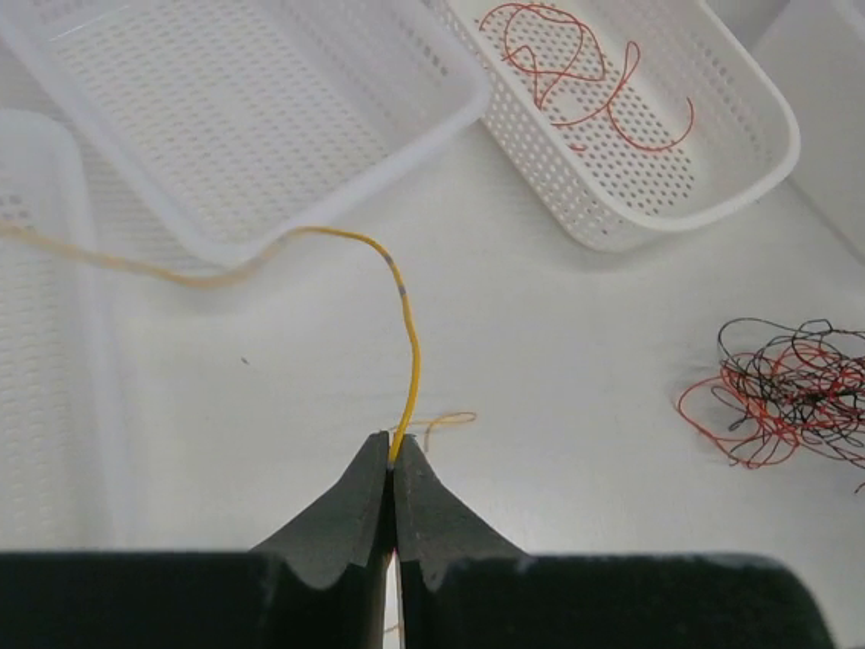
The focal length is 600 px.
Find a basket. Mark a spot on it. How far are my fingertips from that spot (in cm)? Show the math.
Where the fingertips would meet: at (390, 445), depth ~ 14.9 cm
Basket: at (731, 167), depth ~ 57.3 cm
Ahead = object depth - fingertip depth = 57.3 - 14.9 = 42.4 cm
Right of the fingertips ~ 32.5 cm
Down from the fingertips ~ -21.9 cm
Straight-line distance = sqrt(ahead**2 + right**2 + down**2) = sqrt(42.4**2 + 32.5**2 + (-21.9)**2) = 57.7 cm
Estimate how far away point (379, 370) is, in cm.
46.7
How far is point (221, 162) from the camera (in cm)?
49.7
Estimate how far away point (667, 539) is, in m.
0.469
